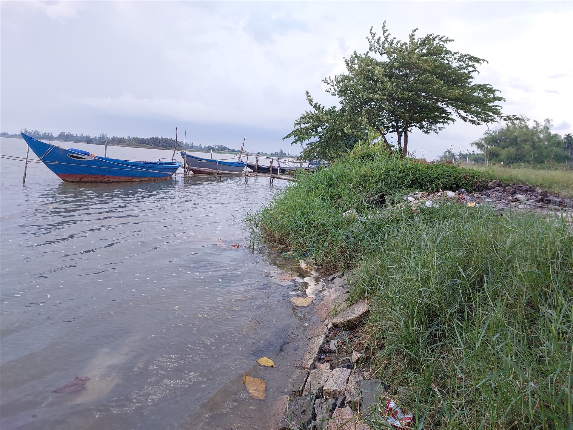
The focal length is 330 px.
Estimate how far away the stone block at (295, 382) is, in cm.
271.9
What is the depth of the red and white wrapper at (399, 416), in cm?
191.7
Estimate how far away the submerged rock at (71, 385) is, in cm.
265.6
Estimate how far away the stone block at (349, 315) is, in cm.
334.4
